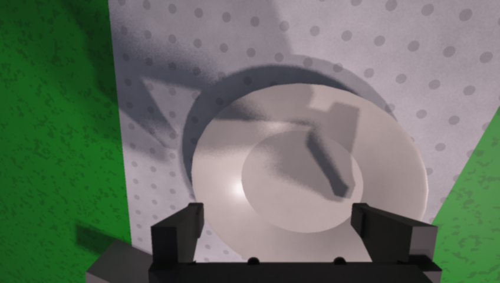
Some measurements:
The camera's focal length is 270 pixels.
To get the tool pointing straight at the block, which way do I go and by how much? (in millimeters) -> 134 mm to the left, 82 mm down
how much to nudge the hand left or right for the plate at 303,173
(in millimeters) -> 19 mm to the right
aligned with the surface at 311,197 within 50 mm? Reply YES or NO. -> YES
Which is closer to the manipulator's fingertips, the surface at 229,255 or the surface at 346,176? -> The surface at 346,176
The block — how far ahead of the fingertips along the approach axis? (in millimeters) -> 65 mm
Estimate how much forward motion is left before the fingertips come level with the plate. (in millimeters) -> 17 mm
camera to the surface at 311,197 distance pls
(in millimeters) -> 187 mm
